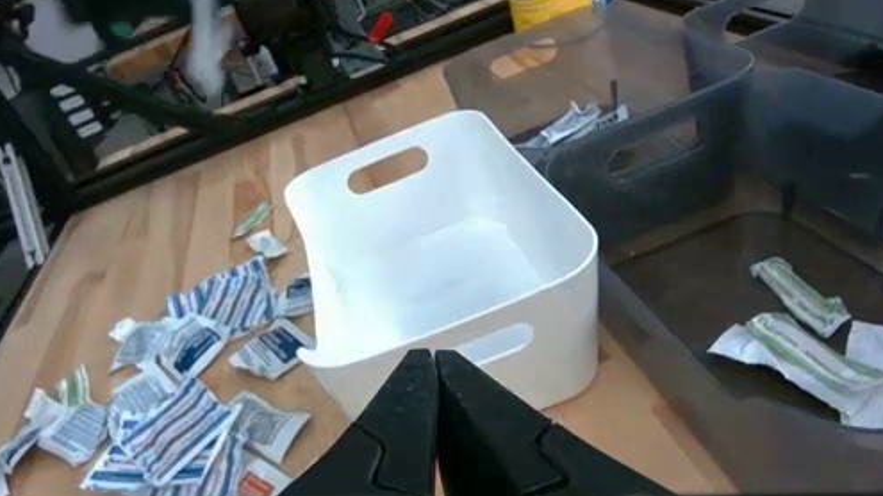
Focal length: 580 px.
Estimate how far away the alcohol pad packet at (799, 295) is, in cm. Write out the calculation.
Actual size: about 4.9 cm
Opposite edges: (755, 264), (840, 324)
Size in pixels = sqrt((840 - 755)^2 + (324 - 264)^2) = 104 px
Distance from the camera = focal length * actual size / size in pixels = 580 * 4.9 / 104 = 27.3 cm
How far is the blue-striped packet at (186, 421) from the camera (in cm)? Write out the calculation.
Actual size: about 5.8 cm
Opposite edges: (135, 463), (216, 398)
Size in pixels = sqrt((216 - 135)^2 + (463 - 398)^2) = 104 px
Distance from the camera = focal length * actual size / size in pixels = 580 * 5.8 / 104 = 32.3 cm
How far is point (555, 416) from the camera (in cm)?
27.4
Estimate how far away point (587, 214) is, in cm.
31.8
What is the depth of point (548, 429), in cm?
7.4
